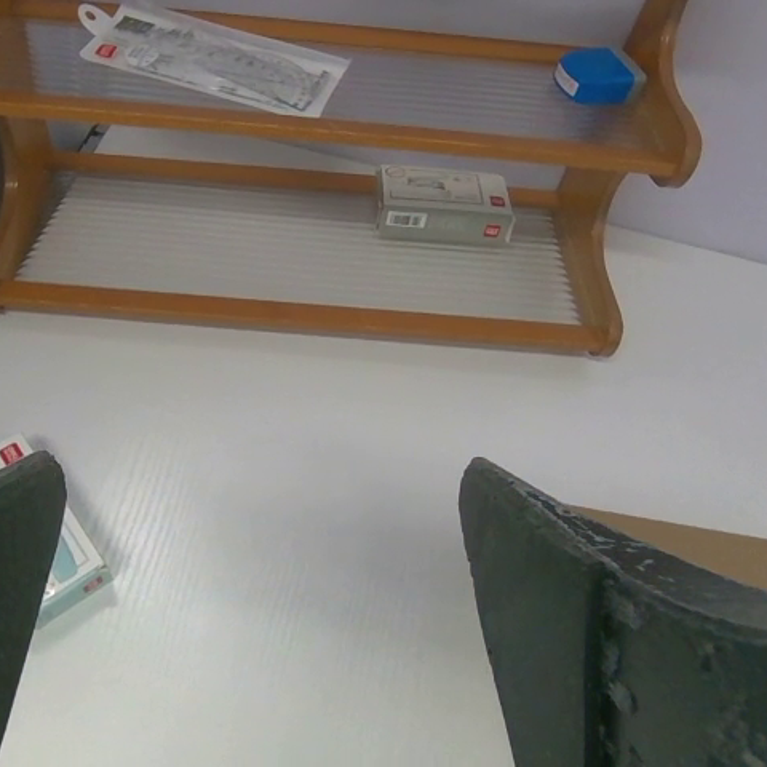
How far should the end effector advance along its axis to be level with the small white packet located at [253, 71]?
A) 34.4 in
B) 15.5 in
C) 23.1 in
B
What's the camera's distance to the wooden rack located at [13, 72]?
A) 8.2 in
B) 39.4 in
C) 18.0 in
C
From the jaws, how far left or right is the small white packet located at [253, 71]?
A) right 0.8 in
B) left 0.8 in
B
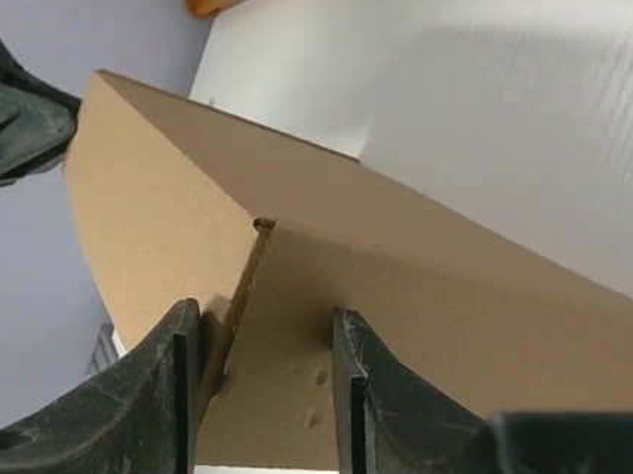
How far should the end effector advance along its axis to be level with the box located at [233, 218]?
0.5 in
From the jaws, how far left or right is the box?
Left 0.4 in
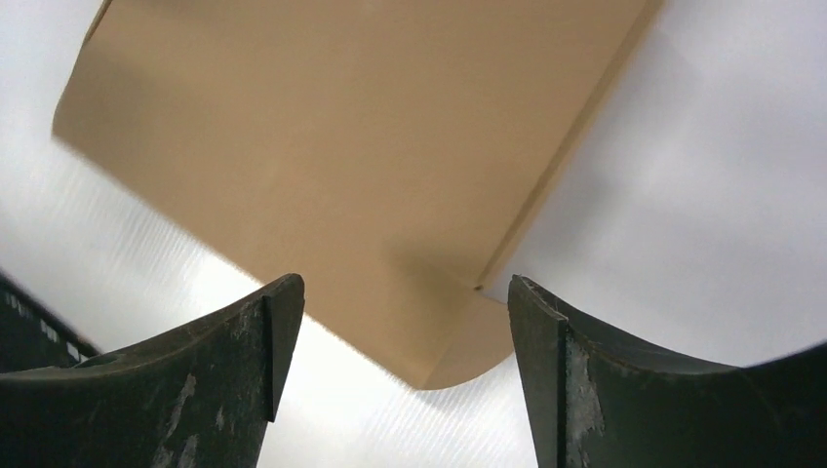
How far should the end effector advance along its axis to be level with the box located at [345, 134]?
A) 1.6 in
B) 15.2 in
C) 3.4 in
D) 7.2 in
C
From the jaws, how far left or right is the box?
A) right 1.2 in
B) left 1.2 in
B
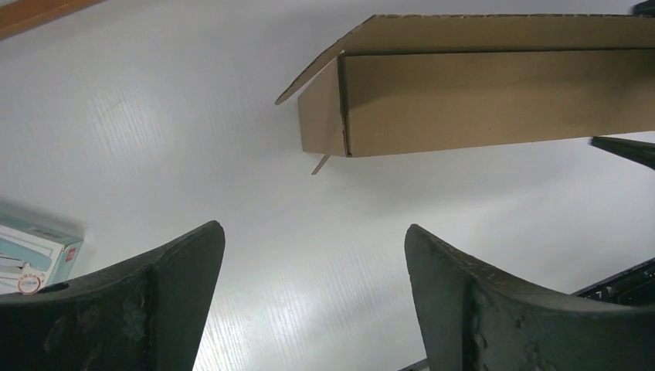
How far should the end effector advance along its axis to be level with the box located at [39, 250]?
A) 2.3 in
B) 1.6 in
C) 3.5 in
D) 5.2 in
A
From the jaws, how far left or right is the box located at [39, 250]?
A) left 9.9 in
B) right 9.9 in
A
